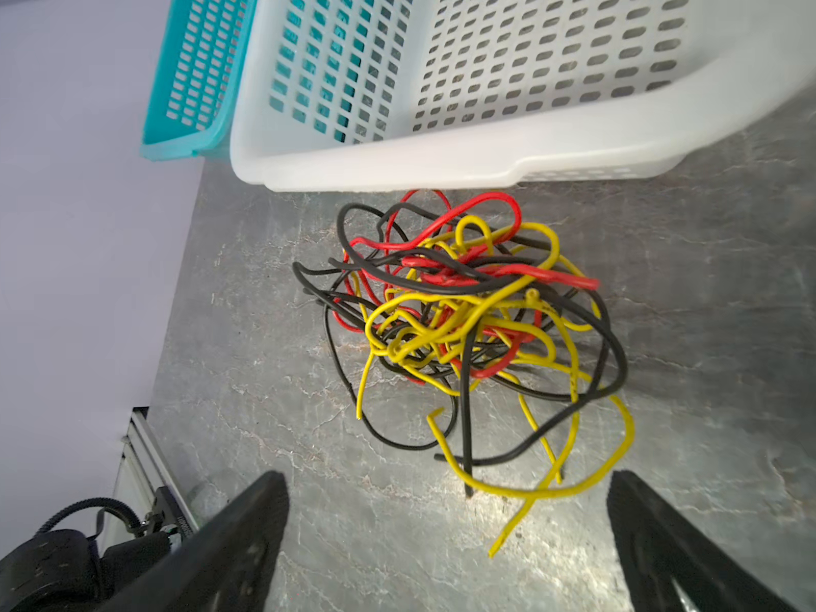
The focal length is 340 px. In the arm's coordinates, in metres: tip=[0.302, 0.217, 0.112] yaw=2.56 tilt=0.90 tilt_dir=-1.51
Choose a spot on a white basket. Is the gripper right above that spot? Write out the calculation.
White basket: pixel (474, 92)
Going straight down, the gripper lands at: (562, 437)
Offset right in the picture ~ -0.041 m
Offset up in the picture ~ 0.199 m
Picture right, in the arm's axes = (cos(yaw), sin(yaw)) = (cos(2.56), sin(2.56)) = (-0.836, 0.549)
Picture up, in the arm's axes = (-sin(yaw), cos(yaw)) = (-0.549, -0.836)
Move = offset right * picture right + offset up * picture up = -0.041 * (-0.836, 0.549) + 0.199 * (-0.549, -0.836) = (-0.075, -0.189) m
New position = tip + move = (0.302, 0.217) + (-0.075, -0.189) = (0.227, 0.028) m
Length of the move = sqrt((-0.075)**2 + (-0.189)**2) = 0.203 m
Lined up (within 0.02 m)? 0.203 >= 0.02, so no
